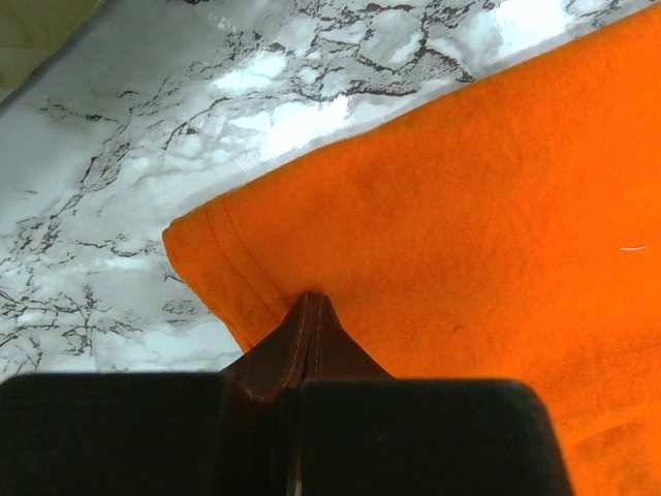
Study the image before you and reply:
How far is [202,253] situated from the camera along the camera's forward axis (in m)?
0.15

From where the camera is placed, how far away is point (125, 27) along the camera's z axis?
130mm

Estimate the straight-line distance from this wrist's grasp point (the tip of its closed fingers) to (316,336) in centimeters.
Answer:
4.8

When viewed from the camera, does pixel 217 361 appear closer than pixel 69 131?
No

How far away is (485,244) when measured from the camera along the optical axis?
140mm

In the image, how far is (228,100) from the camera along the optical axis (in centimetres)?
13.4

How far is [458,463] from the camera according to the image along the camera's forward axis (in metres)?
0.03

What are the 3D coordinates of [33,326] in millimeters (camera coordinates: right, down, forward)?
(-134, 33, 178)

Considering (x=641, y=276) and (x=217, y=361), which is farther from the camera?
(x=217, y=361)

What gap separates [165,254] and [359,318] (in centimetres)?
8.0

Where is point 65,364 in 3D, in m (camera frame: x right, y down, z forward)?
(-0.123, 0.051, 0.184)

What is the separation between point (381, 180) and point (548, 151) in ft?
0.17

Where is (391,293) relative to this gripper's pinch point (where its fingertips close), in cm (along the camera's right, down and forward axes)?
(2.8, -0.4, 0.1)

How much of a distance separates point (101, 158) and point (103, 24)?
4.4cm

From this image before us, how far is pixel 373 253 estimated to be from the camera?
0.14 meters

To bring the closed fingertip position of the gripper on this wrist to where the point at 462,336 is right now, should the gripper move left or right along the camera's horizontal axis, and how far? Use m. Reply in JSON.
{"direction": "right", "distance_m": 0.055}

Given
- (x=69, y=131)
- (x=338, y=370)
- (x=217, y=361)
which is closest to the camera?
(x=338, y=370)

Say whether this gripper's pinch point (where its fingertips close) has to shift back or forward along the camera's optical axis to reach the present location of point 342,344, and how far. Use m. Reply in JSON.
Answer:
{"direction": "back", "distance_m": 0.054}

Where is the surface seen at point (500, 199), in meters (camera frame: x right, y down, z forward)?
(0.056, -0.018, 0.134)

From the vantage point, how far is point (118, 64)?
5.30 inches

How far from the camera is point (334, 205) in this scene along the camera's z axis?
0.458ft

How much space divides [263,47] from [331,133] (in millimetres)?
34

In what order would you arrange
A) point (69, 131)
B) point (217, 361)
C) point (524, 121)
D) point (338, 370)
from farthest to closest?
point (217, 361) → point (69, 131) → point (524, 121) → point (338, 370)

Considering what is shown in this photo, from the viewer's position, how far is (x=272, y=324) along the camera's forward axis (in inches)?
6.23

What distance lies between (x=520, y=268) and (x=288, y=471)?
4.37 inches

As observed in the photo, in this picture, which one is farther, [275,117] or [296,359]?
[275,117]

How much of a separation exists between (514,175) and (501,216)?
1.4 cm
